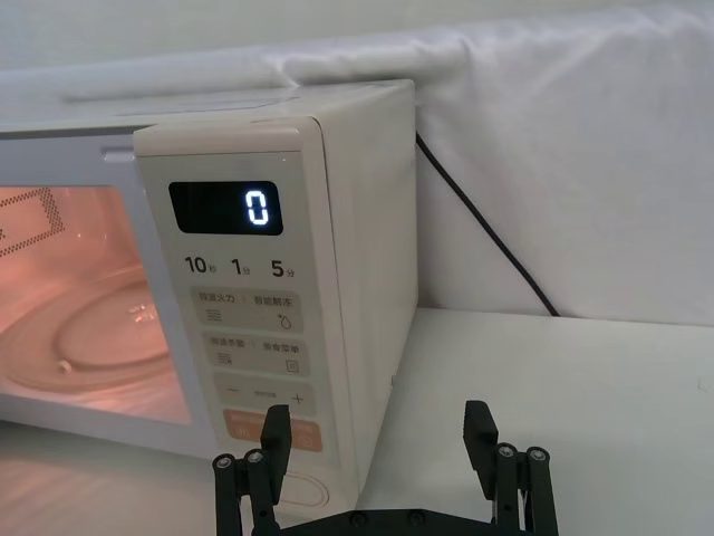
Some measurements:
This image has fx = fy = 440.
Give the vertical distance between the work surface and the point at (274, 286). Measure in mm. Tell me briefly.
It's 182mm up.
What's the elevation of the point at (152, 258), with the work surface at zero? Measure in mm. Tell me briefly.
Its height is 193mm.
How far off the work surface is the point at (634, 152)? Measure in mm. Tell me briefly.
Its height is 180mm.
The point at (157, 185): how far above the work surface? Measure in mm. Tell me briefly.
Its height is 229mm.
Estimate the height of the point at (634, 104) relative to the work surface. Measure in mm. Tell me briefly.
It's 220mm up.
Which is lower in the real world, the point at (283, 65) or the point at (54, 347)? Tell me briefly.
It's the point at (54, 347).
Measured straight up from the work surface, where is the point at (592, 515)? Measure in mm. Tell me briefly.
It's 0mm up.
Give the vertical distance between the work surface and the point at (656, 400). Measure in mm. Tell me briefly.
Its height is 0mm.
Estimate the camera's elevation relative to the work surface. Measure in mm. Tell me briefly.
The camera is at 273mm.
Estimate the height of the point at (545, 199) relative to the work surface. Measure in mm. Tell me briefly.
It's 135mm up.
